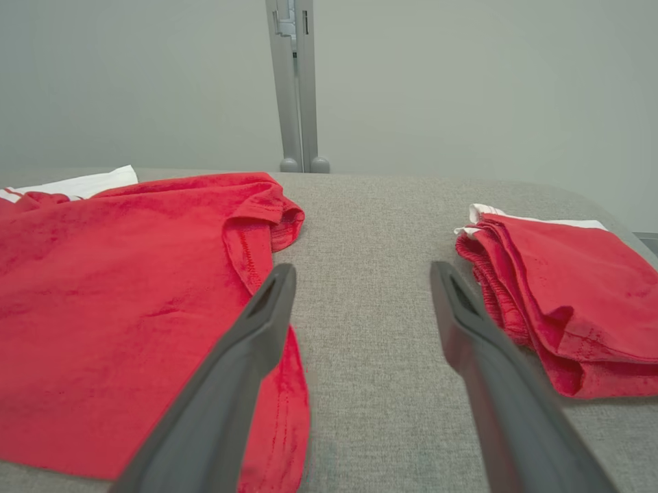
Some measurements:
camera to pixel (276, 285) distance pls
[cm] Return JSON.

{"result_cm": 9.8}

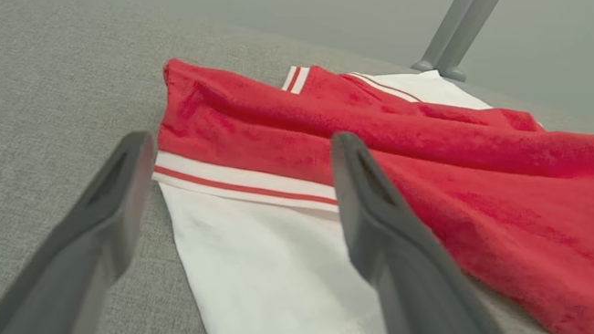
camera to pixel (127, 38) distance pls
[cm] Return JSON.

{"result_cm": 33.7}

